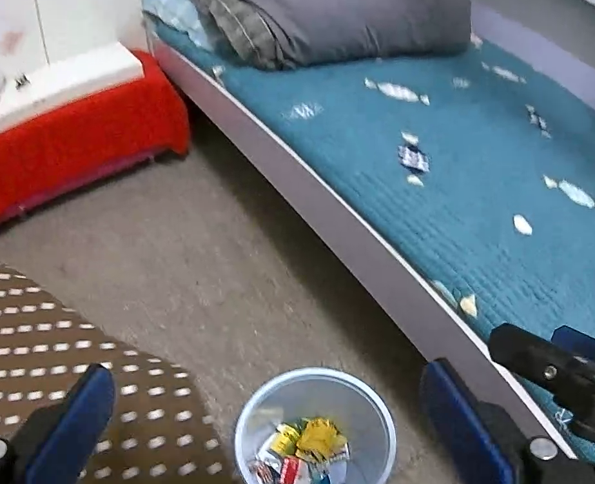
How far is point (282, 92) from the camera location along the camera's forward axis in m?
0.876

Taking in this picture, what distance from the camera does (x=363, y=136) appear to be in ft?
2.573

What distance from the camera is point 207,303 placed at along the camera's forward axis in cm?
99.0

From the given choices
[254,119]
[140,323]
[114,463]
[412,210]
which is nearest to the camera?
[114,463]

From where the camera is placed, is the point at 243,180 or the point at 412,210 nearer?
the point at 412,210

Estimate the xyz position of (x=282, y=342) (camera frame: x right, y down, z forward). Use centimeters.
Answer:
(-3.4, 24.1, 93.7)

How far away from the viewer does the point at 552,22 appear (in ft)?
3.627

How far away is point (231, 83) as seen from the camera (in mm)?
920

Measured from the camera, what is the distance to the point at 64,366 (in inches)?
5.96

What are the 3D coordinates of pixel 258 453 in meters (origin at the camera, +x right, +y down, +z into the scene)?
(-0.073, 0.426, 0.720)

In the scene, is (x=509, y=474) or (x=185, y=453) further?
(x=185, y=453)

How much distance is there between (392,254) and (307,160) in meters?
0.251

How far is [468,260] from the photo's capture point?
0.578 metres

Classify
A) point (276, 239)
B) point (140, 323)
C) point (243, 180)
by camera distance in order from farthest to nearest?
point (243, 180) > point (276, 239) > point (140, 323)

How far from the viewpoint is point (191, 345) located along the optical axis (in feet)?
2.979

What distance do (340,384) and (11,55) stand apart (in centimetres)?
140.5

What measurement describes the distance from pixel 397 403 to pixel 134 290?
0.728 m

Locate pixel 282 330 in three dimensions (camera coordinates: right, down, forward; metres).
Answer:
(-0.037, 0.217, 0.958)

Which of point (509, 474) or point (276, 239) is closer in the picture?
point (509, 474)

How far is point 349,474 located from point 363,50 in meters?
1.042

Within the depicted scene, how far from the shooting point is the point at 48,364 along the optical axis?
0.494ft

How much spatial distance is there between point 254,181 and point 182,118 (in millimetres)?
321

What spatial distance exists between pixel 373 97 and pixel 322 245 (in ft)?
1.468
